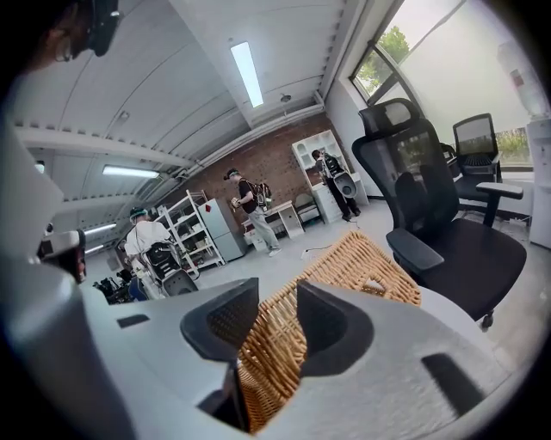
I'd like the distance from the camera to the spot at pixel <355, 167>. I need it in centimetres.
roughly 281.3 cm
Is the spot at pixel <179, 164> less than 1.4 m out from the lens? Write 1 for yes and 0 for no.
0
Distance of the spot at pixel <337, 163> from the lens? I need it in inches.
roughly 80.9 in
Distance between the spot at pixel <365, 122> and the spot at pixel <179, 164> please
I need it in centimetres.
roughly 368.8 cm
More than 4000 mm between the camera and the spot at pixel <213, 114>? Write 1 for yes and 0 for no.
0
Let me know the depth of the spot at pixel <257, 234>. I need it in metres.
roughly 2.770 m
